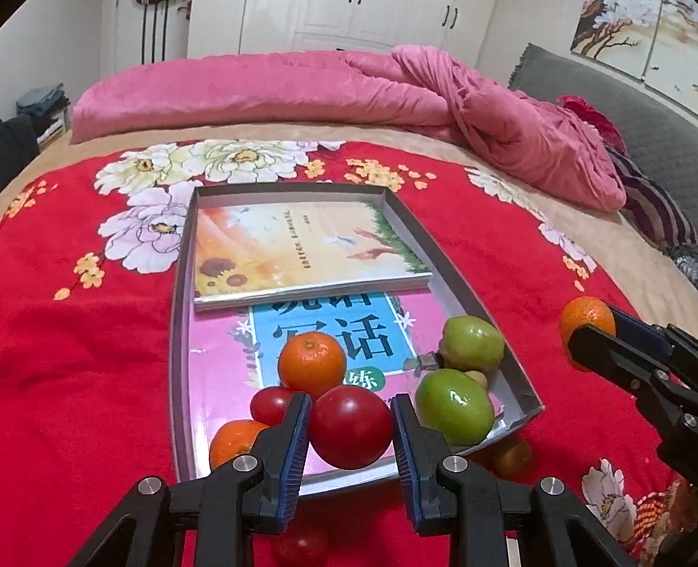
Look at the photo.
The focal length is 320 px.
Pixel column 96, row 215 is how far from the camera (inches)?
Somewhere near 10.8 inches.

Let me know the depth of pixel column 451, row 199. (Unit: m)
The camera is 0.425 meters from pixel column 451, row 199.

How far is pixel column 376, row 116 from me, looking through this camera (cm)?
67.6 centimeters or so.

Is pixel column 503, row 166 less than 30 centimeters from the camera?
no

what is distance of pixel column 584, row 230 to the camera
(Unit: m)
The depth is 0.533 meters.

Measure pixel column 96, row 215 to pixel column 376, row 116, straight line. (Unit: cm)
Just about 61.0 centimeters.

